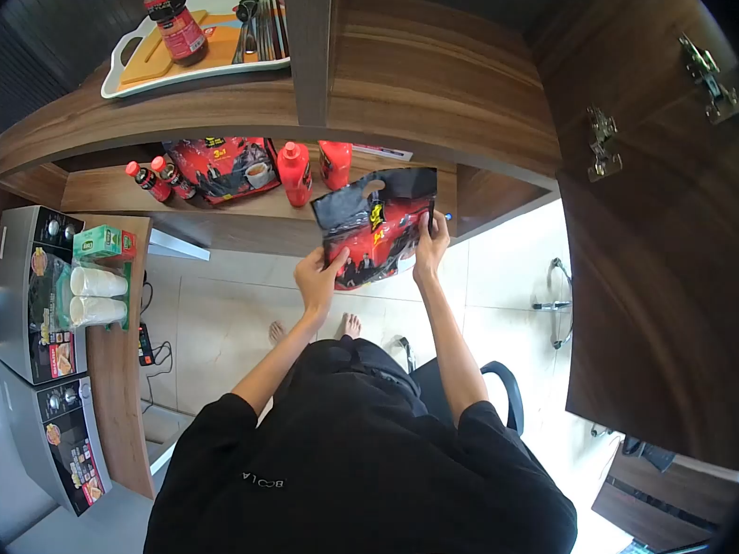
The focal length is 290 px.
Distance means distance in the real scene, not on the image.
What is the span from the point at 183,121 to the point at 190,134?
0.023m

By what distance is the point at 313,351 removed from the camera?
0.666 metres

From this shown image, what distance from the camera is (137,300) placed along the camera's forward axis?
0.629m

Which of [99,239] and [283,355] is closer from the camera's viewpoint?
[283,355]

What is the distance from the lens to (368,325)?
150.7 cm

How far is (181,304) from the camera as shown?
1345 mm

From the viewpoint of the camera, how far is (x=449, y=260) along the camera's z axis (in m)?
1.547

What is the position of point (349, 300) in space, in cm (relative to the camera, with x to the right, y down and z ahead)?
(-10.9, 12.8, 155.2)

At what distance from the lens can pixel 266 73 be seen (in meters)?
0.292

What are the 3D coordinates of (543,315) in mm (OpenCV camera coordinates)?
(1152, 255, 1647)

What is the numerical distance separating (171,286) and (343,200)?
1.391m

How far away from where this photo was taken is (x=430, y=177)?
18.13 inches

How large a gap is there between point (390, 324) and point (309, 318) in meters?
1.088

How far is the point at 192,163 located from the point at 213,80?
323 mm

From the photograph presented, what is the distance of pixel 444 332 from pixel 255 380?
0.309 meters

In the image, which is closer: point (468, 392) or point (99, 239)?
point (468, 392)

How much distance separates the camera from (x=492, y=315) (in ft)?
5.337

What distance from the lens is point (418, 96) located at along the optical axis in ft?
1.049

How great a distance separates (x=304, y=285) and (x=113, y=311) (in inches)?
22.38

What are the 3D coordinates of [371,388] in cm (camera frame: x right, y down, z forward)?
(0.5, 18.1, 44.4)
